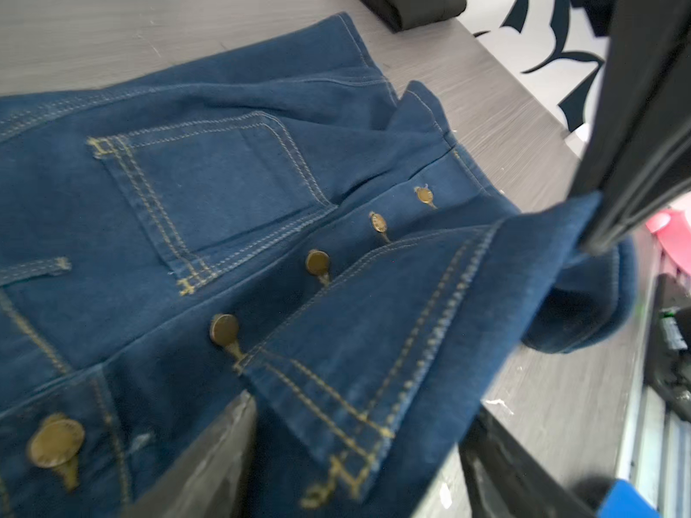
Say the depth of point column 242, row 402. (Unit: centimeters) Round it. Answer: roughly 9 centimeters
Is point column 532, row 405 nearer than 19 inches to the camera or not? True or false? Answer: true
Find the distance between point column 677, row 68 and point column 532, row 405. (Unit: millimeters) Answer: roughly 250 millimeters
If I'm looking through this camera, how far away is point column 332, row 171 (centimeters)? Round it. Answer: roughly 27 centimeters
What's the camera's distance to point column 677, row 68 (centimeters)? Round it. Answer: roughly 8 centimeters
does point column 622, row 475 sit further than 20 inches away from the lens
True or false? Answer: false
